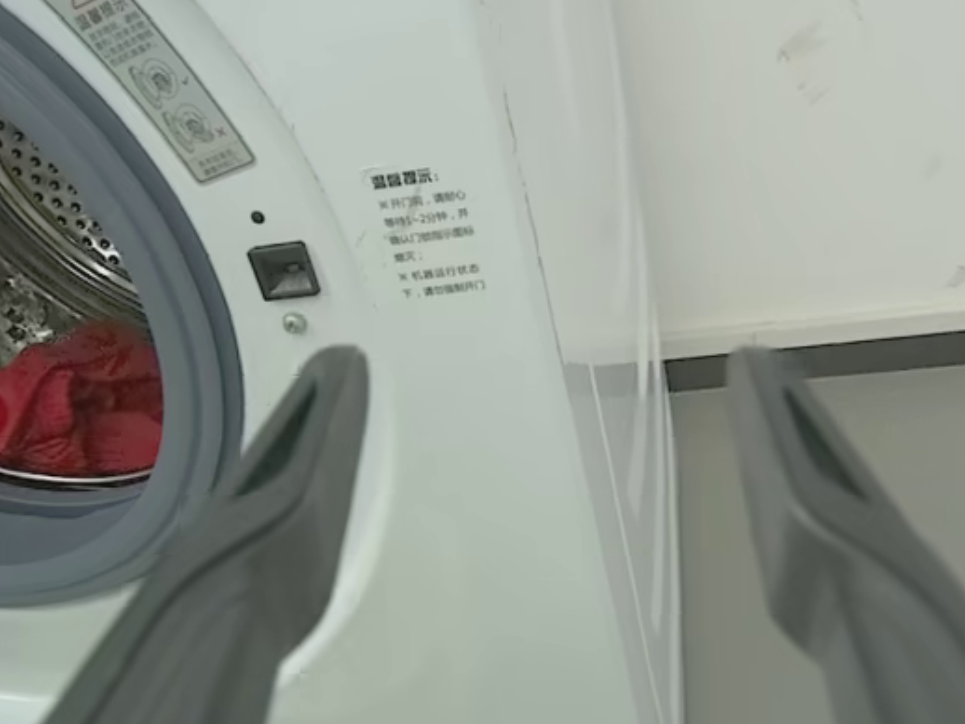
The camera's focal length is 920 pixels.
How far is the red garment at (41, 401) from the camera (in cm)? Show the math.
Real span ~ 8.4 cm
Opposite edges: (41, 345), (41, 473)
Apparent span = 473 - 345 = 128 px
Depth = focal length * real span / apparent span = 920 * 8.4 / 128 = 60.4 cm
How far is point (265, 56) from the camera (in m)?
0.28
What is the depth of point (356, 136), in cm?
29.4
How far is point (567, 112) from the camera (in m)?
0.40
